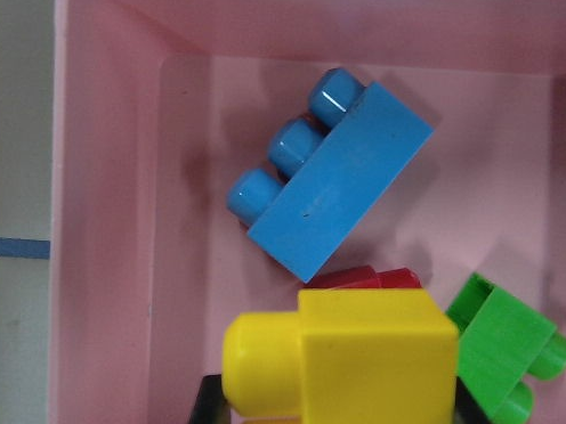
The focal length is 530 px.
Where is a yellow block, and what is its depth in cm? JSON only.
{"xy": [363, 376], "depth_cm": 12.3}
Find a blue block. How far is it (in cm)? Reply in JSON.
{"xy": [341, 189], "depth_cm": 25.0}
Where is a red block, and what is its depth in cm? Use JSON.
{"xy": [370, 278], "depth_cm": 25.9}
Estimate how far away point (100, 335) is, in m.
0.222
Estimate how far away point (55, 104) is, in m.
0.180
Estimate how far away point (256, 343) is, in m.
0.131
